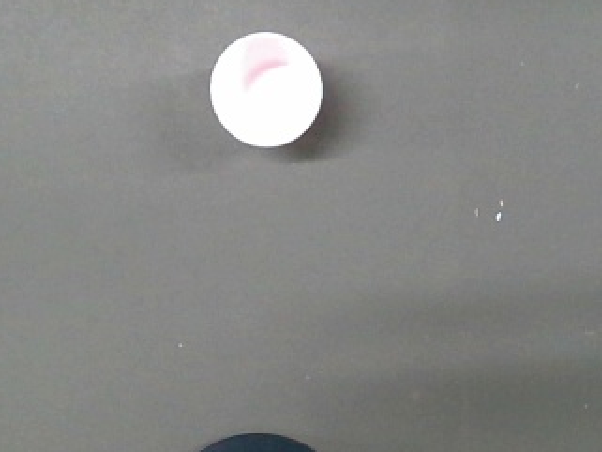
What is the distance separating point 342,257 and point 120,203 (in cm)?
18.6

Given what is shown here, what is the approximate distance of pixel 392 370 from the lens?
60.9 centimetres

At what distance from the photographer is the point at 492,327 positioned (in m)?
0.60

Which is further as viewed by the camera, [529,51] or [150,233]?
[150,233]

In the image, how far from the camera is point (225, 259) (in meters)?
0.60

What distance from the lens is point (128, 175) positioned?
0.60 metres

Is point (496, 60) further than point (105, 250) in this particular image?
No

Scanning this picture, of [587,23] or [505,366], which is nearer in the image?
[587,23]

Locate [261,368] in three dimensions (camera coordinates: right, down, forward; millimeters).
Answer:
(-33, 121, 615)

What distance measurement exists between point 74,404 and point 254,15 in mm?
358

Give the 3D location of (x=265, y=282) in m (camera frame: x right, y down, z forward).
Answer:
(-0.029, 0.047, 0.605)

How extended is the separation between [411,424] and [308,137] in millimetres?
259

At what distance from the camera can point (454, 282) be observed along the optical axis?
0.60 m

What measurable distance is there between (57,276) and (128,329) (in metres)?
0.07

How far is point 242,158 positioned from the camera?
0.59m

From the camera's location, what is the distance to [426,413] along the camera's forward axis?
2.011 feet

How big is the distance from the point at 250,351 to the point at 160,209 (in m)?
0.14

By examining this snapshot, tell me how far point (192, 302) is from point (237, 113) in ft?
0.59

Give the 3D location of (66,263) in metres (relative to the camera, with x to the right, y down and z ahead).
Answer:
(-0.193, 0.032, 0.612)

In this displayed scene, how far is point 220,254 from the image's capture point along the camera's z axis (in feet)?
1.98

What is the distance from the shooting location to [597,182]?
578mm
